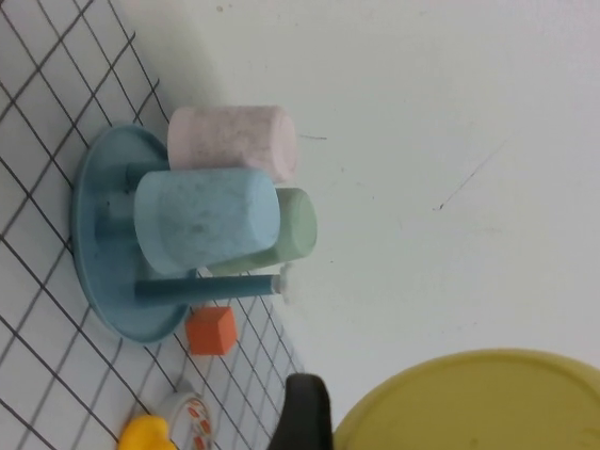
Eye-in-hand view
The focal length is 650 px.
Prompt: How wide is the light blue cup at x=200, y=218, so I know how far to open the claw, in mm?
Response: About 63 mm.

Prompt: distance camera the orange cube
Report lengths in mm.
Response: Maybe 574 mm.

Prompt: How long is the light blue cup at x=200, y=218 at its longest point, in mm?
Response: Roughly 96 mm.

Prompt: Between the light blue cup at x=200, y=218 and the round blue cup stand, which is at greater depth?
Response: Farther: the round blue cup stand

